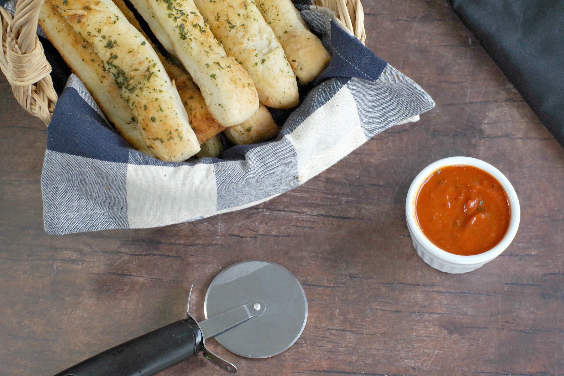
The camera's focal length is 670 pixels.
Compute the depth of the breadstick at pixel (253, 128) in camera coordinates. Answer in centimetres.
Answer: Approx. 44.9 cm.
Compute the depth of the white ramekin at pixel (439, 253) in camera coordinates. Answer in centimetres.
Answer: Approx. 43.0 cm.
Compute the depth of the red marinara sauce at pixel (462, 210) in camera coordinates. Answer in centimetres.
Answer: Approx. 43.3 cm.
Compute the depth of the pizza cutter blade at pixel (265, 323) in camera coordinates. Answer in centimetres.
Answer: Approx. 46.2 cm.
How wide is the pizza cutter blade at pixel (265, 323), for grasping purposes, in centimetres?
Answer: Approx. 7.1 cm.
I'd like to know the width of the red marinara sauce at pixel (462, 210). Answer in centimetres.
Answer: Approx. 6.3 cm.
